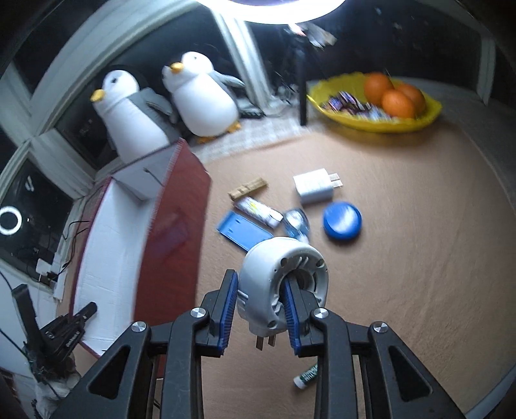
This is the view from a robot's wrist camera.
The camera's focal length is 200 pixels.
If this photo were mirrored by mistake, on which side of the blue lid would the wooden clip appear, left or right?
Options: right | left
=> right
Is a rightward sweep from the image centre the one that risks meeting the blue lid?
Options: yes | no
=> yes
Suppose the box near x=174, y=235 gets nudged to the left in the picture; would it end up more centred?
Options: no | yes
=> no
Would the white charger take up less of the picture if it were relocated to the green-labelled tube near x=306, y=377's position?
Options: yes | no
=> no
